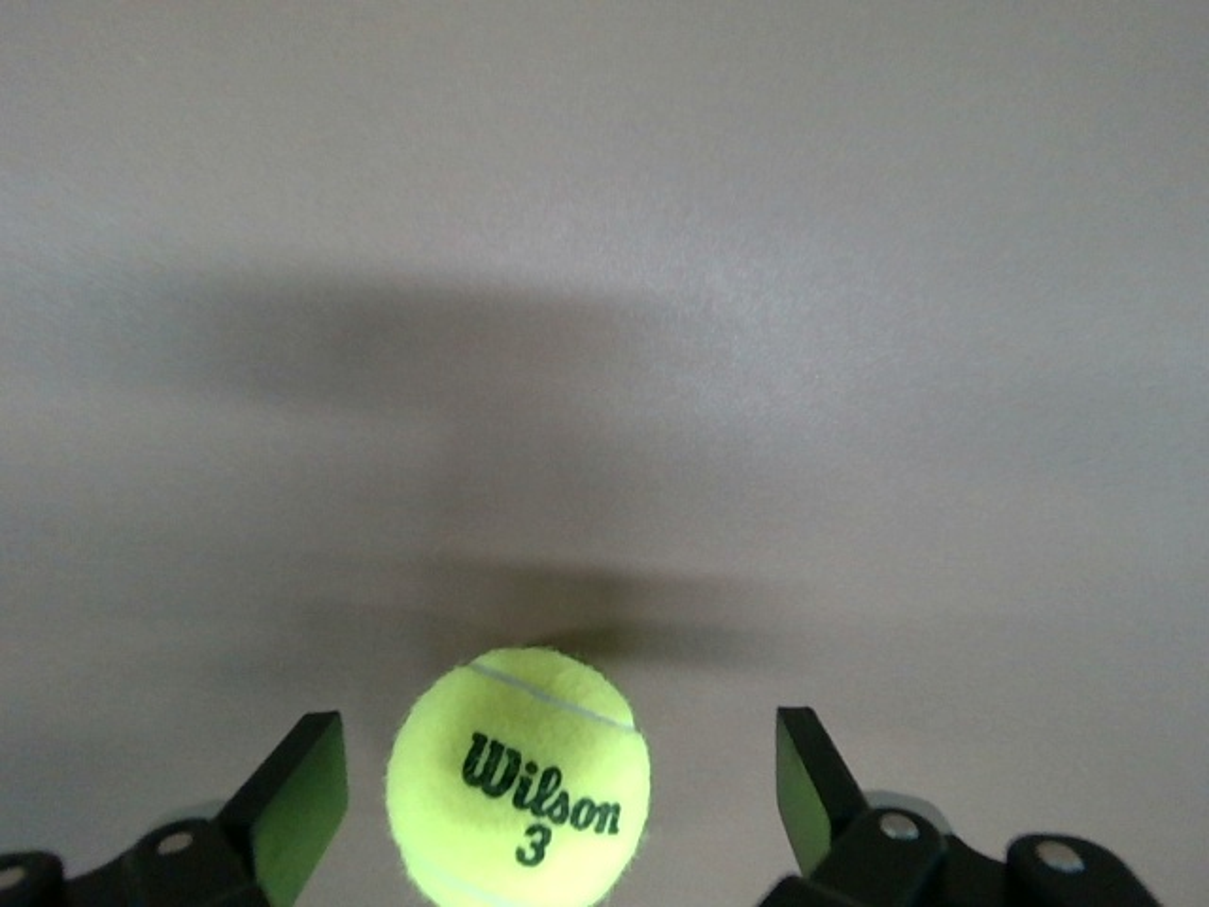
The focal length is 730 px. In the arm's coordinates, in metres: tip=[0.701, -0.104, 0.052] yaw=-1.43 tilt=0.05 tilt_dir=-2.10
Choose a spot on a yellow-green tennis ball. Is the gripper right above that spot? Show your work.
Yellow-green tennis ball: at (518, 773)
Going straight down, the gripper lands at: (562, 693)
Error right in the picture ≈ -0.011 m
Error up in the picture ≈ -0.012 m
Picture right, in the arm's axes = (cos(yaw), sin(yaw)) = (cos(-1.43), sin(-1.43)) = (0.140, -0.990)
Picture up, in the arm's axes = (-sin(yaw), cos(yaw)) = (0.990, 0.140)
Move = error right * picture right + error up * picture up = -0.011 * (0.140, -0.990) + (-0.012) * (0.990, 0.140) = (-0.013, 0.009) m
Goal = tip + move = (0.701, -0.104) + (-0.013, 0.009) = (0.688, -0.095) m
Length of the move = sqrt((-0.013)^2 + 0.009^2) = 0.016 m
Lined up (within 0.02 m)? 0.016 < 0.02, so yes
